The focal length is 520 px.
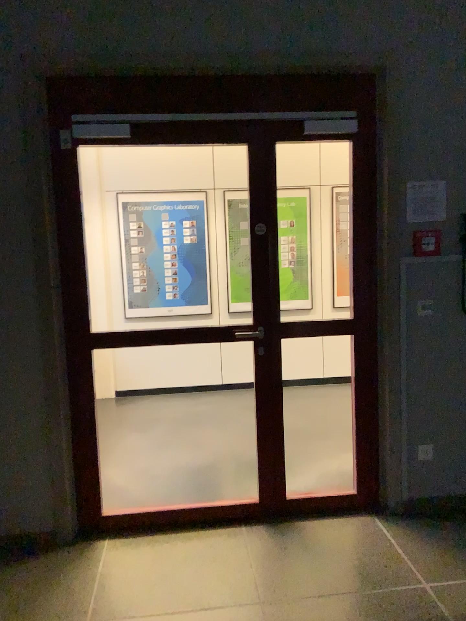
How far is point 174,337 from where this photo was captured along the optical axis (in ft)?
9.10

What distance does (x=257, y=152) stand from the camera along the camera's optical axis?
266 cm

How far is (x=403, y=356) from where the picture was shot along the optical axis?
2818 mm

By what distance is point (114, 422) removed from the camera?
463cm

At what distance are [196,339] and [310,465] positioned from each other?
1.43 metres

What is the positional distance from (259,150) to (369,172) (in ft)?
1.95

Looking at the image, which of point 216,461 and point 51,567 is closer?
point 51,567

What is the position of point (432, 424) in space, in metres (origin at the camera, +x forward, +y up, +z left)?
(2.87, -0.67, -1.12)

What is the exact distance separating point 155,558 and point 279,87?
244 cm

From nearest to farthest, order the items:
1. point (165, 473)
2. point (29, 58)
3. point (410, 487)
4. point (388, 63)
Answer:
point (29, 58) < point (388, 63) < point (410, 487) < point (165, 473)

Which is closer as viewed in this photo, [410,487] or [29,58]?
[29,58]

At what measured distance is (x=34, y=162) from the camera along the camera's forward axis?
2.57 metres

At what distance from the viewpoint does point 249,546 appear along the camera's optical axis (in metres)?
2.61

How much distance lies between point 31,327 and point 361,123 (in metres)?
2.02

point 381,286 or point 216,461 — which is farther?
point 216,461

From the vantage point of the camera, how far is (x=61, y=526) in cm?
271

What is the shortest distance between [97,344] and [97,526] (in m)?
0.98

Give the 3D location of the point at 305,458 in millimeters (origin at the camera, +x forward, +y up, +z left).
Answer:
(3695, -1110, -529)

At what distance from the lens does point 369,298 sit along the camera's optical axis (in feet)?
9.13

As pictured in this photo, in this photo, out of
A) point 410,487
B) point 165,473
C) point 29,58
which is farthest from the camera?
point 165,473

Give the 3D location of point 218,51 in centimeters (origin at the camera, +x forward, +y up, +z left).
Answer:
(258, 127, 7)

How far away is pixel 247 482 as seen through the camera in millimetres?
3338

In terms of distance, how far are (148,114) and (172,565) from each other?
2.22 meters
